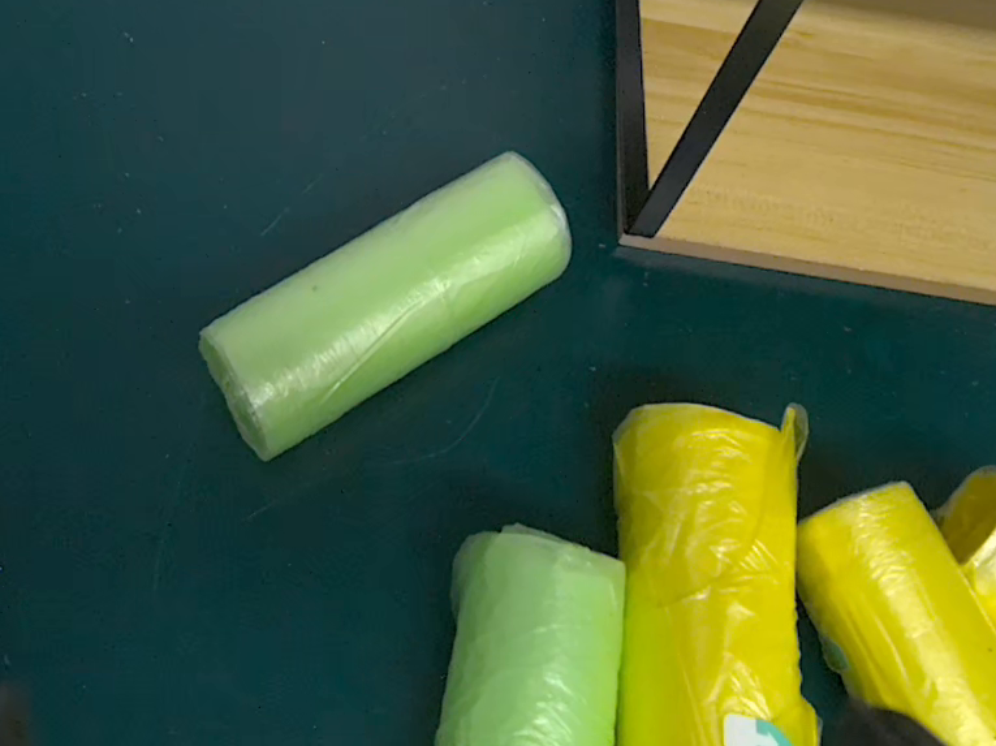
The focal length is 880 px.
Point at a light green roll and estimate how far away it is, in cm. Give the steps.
Location: (383, 301)
Endpoints: (227, 399), (557, 201)
Span in the image = sqrt((557 - 227)^2 + (399 - 201)^2) = 385 px
Real span ≈ 13.6 cm
Distance = focal length * real span / span in the image = 880 * 13.6 / 385 = 31.1 cm
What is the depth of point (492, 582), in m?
0.267
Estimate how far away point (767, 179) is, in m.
0.388
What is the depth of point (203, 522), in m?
0.302
